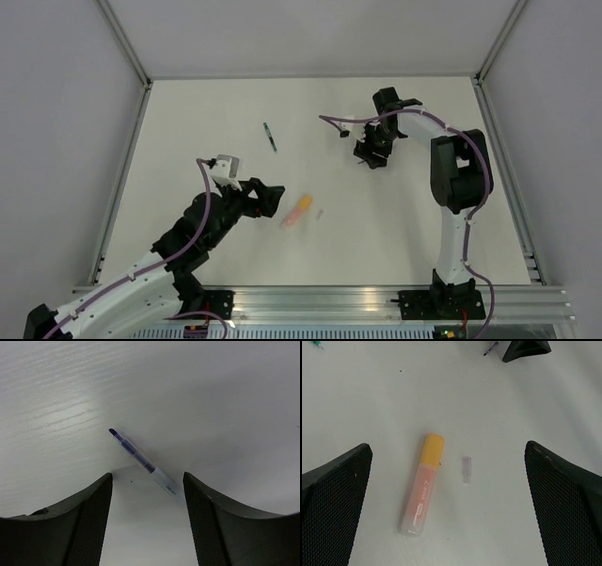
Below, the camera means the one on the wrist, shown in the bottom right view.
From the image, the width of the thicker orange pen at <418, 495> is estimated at 0.023 m.
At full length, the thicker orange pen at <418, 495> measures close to 0.116 m.
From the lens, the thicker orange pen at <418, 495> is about 0.305 m away.
